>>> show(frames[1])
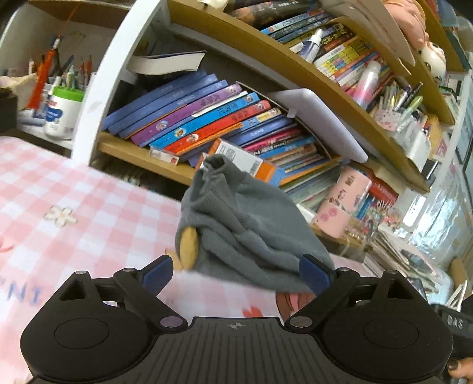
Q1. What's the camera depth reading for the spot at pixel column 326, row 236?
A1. The depth is 48.8 centimeters.

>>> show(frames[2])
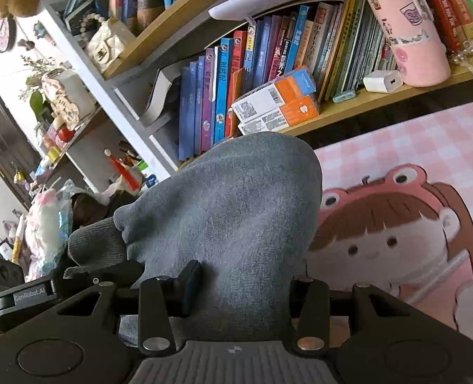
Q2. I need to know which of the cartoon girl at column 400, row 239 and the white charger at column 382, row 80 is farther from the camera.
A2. The white charger is deeper.

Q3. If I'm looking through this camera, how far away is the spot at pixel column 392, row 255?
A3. Its depth is about 18.3 centimeters.

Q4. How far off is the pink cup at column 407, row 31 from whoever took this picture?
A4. Roughly 24.1 centimeters.

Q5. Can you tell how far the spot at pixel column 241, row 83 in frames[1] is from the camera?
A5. Roughly 39.4 centimeters from the viewpoint.

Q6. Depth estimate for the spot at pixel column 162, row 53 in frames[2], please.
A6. 53.1 centimeters.

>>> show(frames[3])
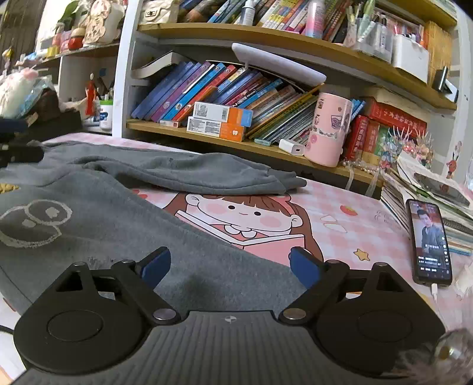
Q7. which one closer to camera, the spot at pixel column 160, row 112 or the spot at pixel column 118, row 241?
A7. The spot at pixel column 118, row 241 sits closer.

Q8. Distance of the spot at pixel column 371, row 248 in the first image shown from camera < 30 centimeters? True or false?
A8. false

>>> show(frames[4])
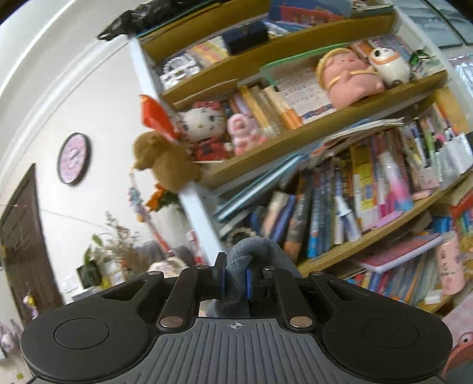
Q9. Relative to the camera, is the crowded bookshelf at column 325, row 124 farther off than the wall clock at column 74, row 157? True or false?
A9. false

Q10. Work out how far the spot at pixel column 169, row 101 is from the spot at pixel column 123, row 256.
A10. That's roughly 50.6 centimeters.

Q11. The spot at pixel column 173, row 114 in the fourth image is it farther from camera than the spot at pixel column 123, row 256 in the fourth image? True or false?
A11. false

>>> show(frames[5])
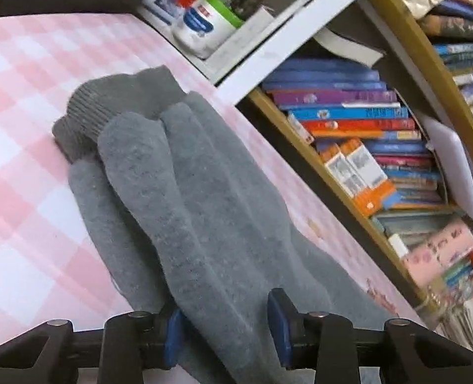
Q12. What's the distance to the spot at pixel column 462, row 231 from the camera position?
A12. Roughly 66.8 centimeters.

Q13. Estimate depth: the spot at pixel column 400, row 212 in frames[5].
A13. It's roughly 73.4 centimeters from the lens.

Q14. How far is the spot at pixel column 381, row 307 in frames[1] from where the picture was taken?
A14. 5.8 centimeters, roughly.

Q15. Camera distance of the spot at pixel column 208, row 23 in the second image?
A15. About 47.3 centimeters.

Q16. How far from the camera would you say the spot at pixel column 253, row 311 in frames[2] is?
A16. The camera is 9.0 centimeters from the spot at pixel column 253, row 311 in frames[2].

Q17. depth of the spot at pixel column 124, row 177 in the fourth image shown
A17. That's 87.5 centimeters.

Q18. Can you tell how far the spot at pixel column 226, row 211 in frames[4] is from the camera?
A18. Depth: 49.2 centimeters.

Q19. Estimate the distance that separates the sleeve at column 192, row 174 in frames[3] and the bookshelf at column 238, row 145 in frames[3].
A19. Roughly 20.3 centimeters in a straight line.

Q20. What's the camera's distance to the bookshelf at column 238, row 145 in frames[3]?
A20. Estimated at 51.4 centimeters.

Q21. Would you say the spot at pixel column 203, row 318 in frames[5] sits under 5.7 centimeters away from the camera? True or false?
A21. false

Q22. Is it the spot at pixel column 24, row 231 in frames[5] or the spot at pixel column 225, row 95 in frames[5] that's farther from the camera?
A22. The spot at pixel column 225, row 95 in frames[5], it's more distant.

